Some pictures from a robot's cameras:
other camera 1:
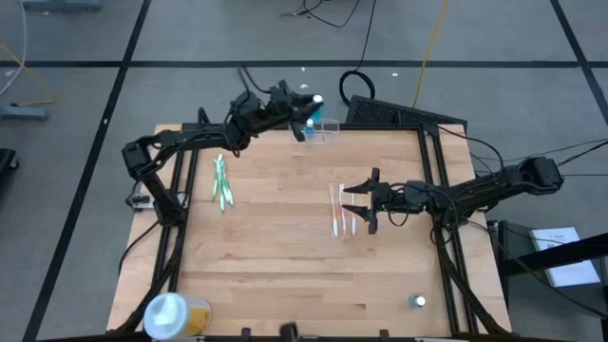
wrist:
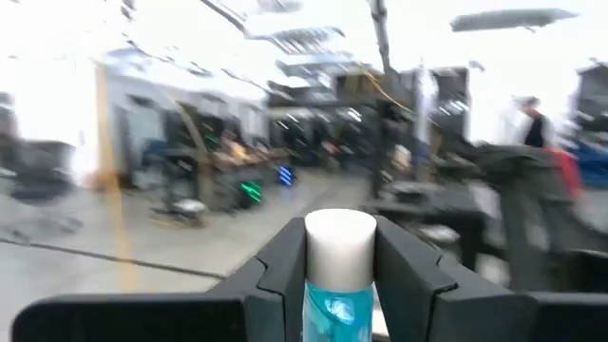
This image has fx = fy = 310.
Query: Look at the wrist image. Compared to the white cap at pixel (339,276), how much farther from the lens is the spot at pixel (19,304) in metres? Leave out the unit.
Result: 2.06
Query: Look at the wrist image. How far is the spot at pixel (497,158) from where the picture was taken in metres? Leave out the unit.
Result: 0.51
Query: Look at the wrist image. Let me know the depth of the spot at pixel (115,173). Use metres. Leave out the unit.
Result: 5.34
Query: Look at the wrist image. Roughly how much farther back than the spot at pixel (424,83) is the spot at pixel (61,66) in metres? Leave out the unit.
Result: 3.49
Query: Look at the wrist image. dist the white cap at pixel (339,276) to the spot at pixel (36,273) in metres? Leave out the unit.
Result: 3.52
